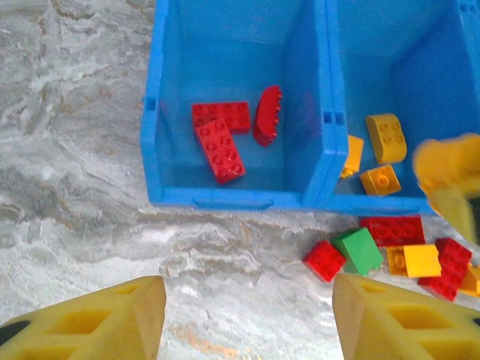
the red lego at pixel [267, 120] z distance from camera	0.319 m.
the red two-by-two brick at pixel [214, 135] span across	0.032 m.
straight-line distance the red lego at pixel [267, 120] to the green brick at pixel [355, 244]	0.160 m.
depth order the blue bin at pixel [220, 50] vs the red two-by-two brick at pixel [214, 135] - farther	The blue bin.
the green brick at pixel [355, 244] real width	0.034 m.
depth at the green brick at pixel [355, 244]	0.303 m.
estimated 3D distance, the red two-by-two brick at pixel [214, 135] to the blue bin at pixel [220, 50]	0.134 m.
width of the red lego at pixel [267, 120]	0.025 m.
